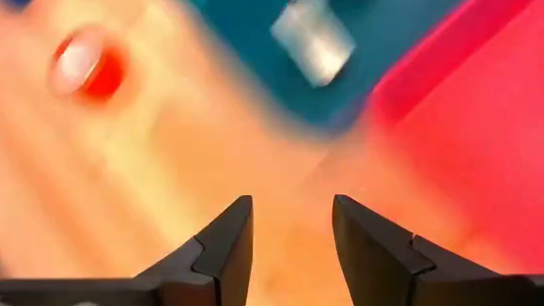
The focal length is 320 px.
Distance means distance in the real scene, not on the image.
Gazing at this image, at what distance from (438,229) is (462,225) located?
1.3cm

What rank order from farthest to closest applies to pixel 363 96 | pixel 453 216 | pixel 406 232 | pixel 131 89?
pixel 131 89 > pixel 363 96 > pixel 453 216 > pixel 406 232

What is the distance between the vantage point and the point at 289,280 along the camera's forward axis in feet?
0.681

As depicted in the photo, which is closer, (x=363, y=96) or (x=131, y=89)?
(x=363, y=96)

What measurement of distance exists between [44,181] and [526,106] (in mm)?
375

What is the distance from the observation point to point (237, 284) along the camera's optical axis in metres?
0.076

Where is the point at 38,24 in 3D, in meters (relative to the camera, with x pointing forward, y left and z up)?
(0.336, 0.247, 0.136)

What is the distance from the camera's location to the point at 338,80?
0.221m

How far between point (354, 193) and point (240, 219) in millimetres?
133

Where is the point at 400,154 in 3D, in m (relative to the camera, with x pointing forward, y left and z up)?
(0.201, -0.081, -0.001)

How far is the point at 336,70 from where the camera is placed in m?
0.217

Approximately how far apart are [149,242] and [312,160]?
140mm

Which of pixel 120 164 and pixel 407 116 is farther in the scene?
pixel 120 164

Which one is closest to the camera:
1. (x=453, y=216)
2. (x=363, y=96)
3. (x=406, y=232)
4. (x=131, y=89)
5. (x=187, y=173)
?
(x=406, y=232)

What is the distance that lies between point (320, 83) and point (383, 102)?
0.148 ft

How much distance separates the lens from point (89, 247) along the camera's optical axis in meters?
0.259

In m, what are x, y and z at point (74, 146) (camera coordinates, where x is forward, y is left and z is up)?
(0.286, 0.179, 0.006)

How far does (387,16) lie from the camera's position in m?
0.219

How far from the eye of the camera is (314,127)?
0.726 feet

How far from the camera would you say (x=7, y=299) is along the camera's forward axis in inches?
1.37

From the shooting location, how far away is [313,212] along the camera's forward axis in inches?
8.33

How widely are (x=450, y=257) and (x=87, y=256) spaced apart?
276mm

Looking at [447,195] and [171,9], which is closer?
[447,195]
